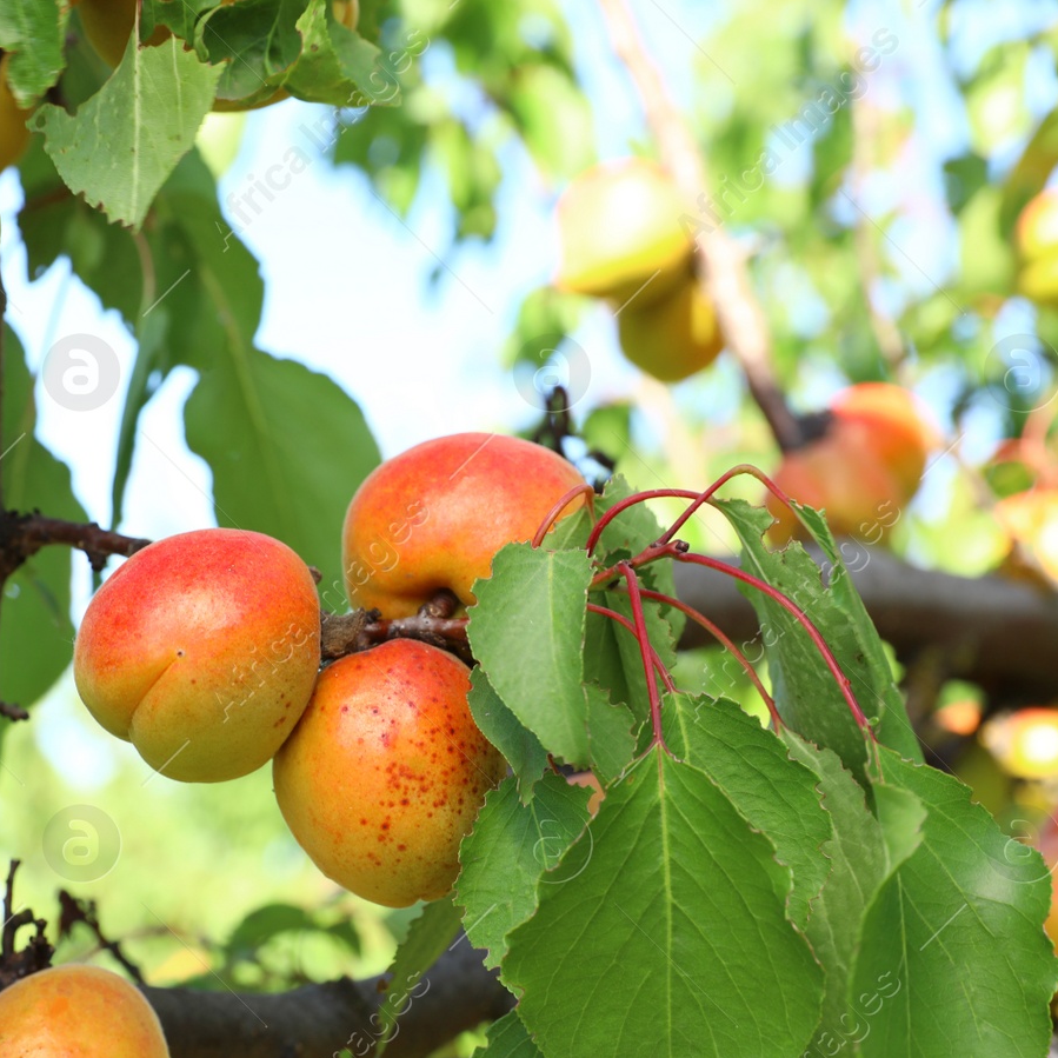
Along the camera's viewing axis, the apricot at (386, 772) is 0.364 meters out.
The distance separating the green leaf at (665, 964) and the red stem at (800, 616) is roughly 0.074 meters.
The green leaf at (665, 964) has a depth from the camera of 0.332 meters.
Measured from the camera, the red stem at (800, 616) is 0.366 meters away.
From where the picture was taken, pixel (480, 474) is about 0.393 meters away.
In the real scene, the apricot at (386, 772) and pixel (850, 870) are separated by 0.085 meters, point to point.
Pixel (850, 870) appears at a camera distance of 0.354 meters.
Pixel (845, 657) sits 0.379 meters from the camera.
